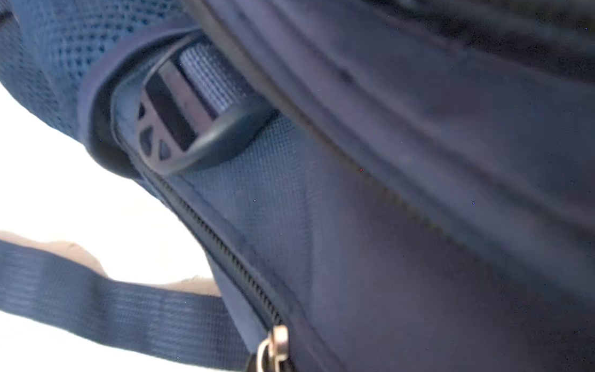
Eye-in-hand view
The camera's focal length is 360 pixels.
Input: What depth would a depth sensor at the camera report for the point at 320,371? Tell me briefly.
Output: Roughly 8.8 cm from the viewpoint.
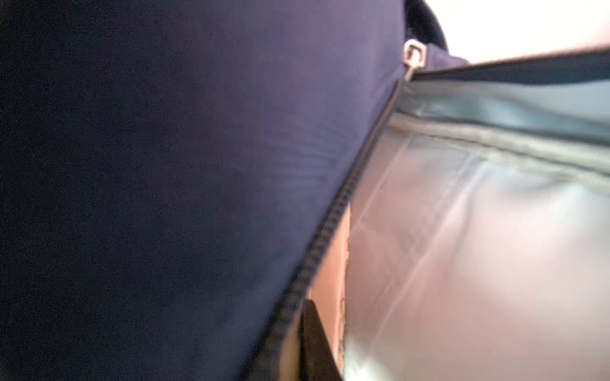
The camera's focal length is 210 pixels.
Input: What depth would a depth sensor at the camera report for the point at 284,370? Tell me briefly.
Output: Roughly 6.7 cm from the viewpoint.
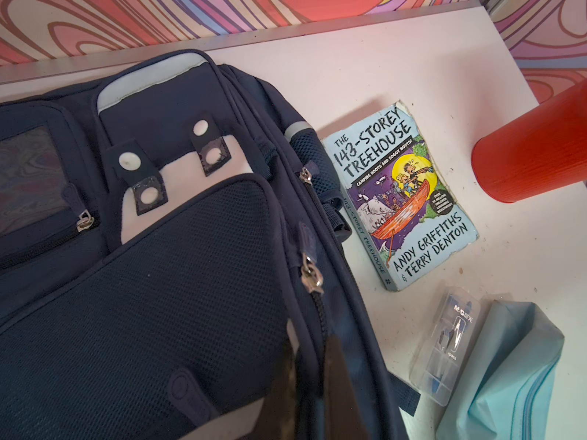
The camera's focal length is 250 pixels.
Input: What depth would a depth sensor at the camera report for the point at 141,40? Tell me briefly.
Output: Roughly 32.0 cm from the viewpoint.
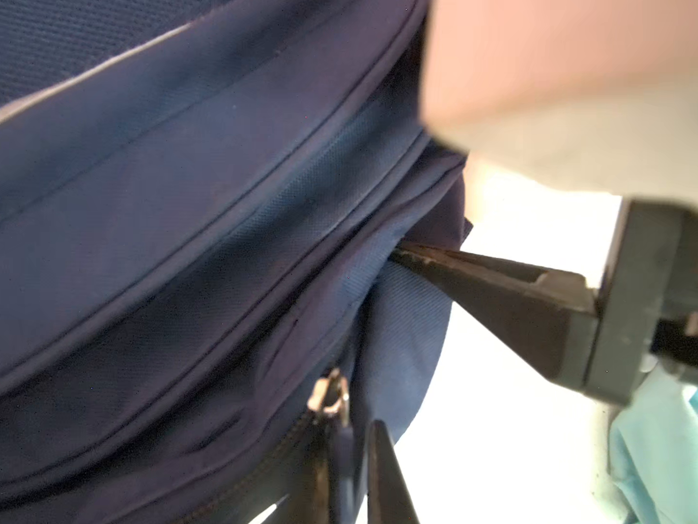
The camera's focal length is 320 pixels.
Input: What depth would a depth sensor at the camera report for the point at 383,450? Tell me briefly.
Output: Roughly 8.2 cm from the viewpoint.
